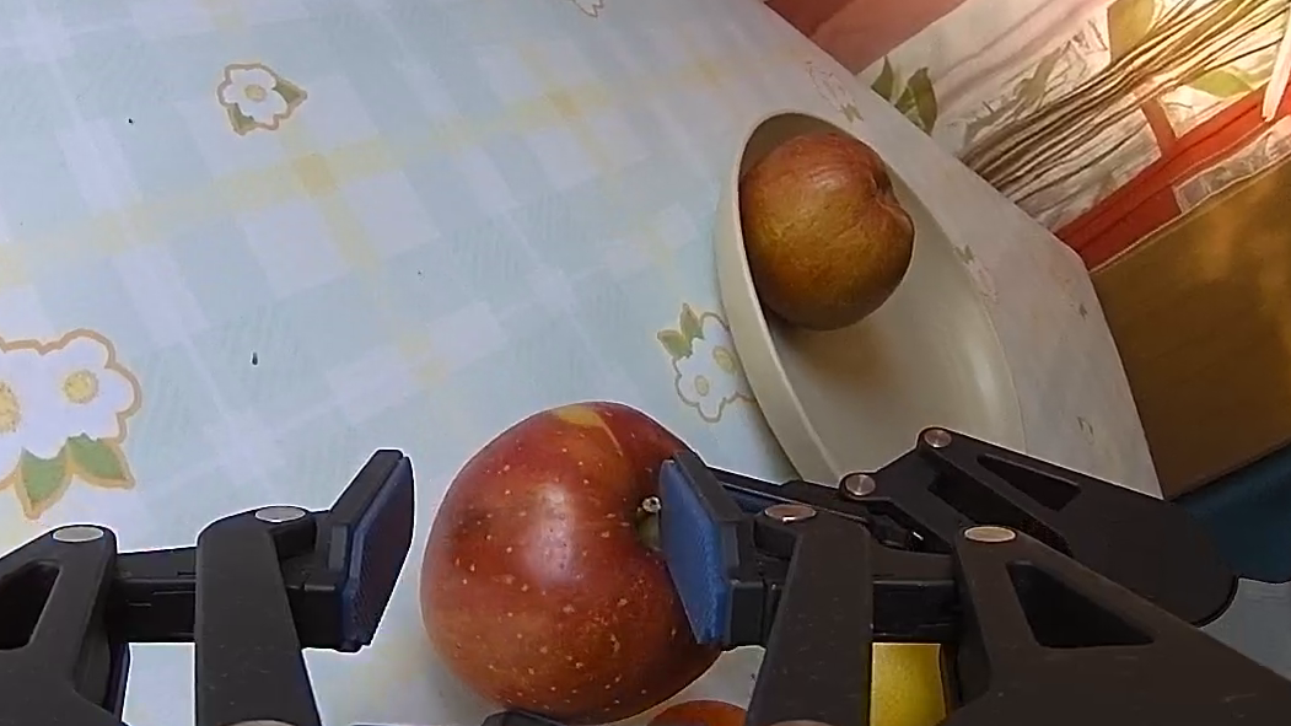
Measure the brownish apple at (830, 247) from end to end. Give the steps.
Physical size ≈ 6.4 cm
Edges: (779, 145), (864, 315)
Apparent size = sqrt((864 - 779)^2 + (315 - 145)^2) = 190 px
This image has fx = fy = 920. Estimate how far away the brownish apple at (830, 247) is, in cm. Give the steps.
Depth = focal length * physical size / apparent size = 920 * 6.4 / 190 = 31.0 cm
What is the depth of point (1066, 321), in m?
0.57
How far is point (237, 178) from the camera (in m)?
0.21
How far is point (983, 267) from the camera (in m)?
0.50
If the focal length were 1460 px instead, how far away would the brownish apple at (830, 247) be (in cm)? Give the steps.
Depth = focal length * physical size / apparent size = 1460 * 6.4 / 190 = 49.2 cm
